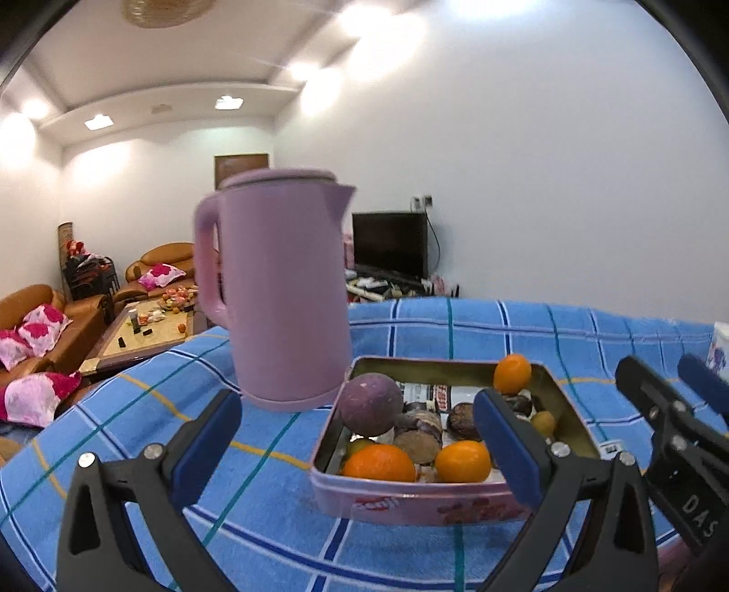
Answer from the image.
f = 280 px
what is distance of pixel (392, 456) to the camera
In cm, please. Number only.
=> 15.8
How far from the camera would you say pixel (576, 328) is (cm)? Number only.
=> 31.2
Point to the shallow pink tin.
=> (433, 506)
